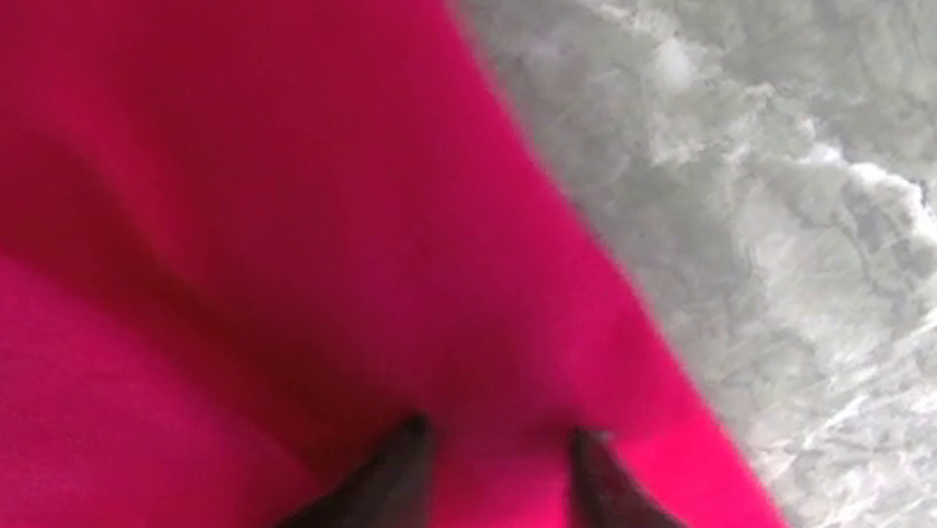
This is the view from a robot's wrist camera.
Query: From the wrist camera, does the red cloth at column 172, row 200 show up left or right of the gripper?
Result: Left.
